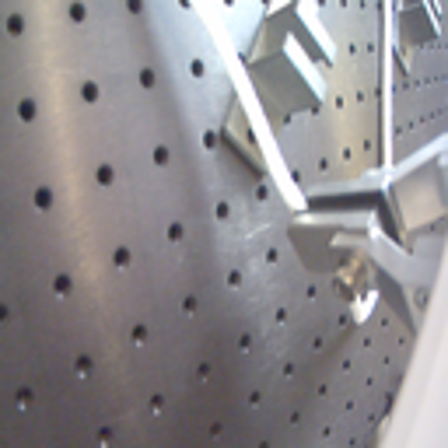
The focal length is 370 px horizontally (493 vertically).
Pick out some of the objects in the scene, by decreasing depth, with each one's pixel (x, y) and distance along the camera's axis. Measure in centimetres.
1. silver metal bracket: [418, 22], 25.1 cm
2. silver metal bracket: [292, 36], 16.3 cm

